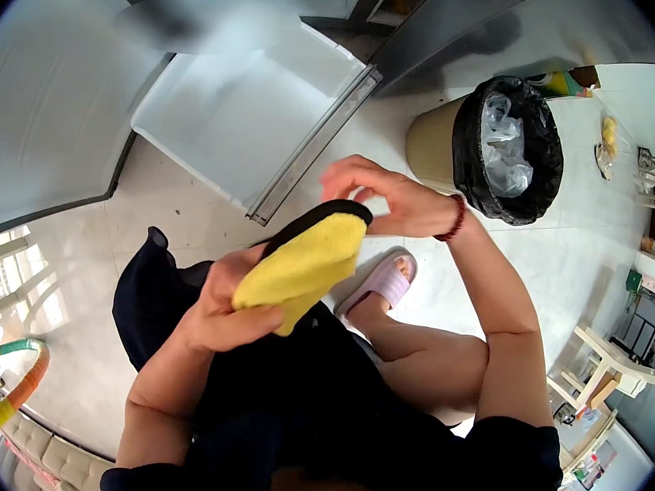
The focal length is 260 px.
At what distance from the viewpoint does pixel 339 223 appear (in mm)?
171

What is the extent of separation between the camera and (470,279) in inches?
11.13

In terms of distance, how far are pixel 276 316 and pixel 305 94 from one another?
0.558 m

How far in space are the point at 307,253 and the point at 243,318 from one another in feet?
0.200

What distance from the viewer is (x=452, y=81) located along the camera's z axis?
54.8 cm

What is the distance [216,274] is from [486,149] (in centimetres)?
49.5

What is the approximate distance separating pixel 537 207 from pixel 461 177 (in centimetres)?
18.3

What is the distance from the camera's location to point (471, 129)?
12.78 inches

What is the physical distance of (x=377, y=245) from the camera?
654mm

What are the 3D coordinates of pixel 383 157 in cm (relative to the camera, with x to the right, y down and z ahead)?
(13.4, -20.8, 58.5)

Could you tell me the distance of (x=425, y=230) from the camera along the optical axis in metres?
0.250

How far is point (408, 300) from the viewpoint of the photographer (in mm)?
717

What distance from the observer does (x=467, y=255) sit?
0.263m

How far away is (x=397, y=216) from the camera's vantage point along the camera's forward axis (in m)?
0.249

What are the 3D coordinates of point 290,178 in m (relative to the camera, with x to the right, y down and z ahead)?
(-0.055, -0.101, 0.383)

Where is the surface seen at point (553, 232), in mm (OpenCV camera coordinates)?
(949, -59, 785)

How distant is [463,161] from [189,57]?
488 mm
